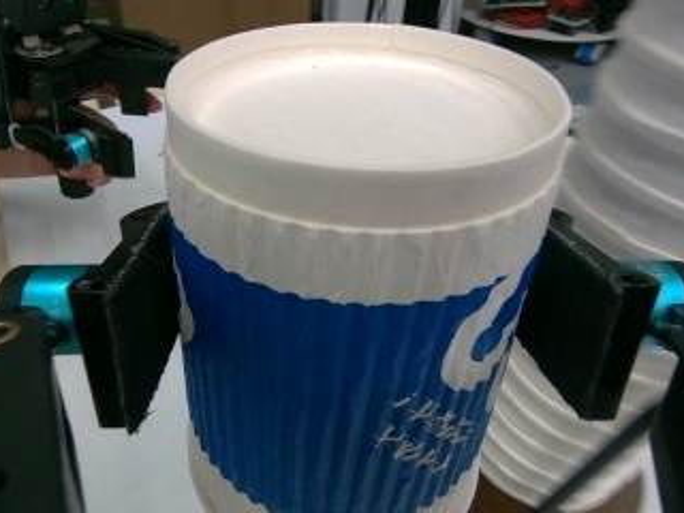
Question: please estimate depth for the surface at (533,37)
Answer: 2655 millimeters

Question: So how far away from us is the surface at (505,201) in this picture?
Answer: 66 millimeters

Question: closer one? the surface at (135,206) / the surface at (484,125)
Answer: The surface at (484,125)

Question: How far from the camera would you say the surface at (219,441) is?
Answer: 90 millimeters

Question: Measure the straight-line distance from the surface at (135,206) to the surface at (533,37).
Answer: 2841 millimeters

Question: Distance from camera to the surface at (458,78): does it exceed 70 millimeters? True or false?
Answer: True

